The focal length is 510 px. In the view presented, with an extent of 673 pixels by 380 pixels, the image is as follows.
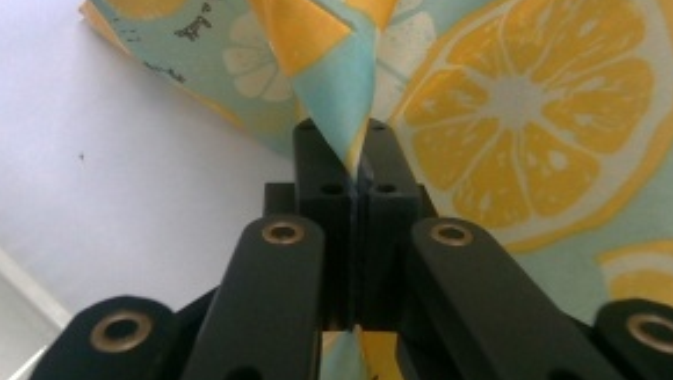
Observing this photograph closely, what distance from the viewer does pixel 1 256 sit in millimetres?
165

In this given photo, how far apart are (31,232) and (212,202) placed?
0.065 meters

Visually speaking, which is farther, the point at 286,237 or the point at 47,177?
the point at 47,177

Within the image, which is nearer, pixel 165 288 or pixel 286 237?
pixel 286 237

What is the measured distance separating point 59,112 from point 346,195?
0.156 meters

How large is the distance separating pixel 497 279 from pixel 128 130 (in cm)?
16.9

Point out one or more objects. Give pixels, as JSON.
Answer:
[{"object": "cloth", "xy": [530, 89]}]

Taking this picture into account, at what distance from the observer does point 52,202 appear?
178 mm

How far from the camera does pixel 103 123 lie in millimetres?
195

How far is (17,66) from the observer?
195 mm

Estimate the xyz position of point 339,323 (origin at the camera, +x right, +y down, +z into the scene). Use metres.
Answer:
(0.000, 0.025, 0.097)

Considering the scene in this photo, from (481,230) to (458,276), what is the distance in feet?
0.048

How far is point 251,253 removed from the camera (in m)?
0.073

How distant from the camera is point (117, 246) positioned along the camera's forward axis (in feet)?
0.587

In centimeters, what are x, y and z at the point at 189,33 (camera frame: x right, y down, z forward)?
(-5.2, -5.5, 17.2)

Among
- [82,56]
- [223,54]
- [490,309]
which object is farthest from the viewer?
[82,56]

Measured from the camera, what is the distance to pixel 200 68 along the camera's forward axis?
185 mm

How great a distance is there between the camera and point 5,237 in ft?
0.556
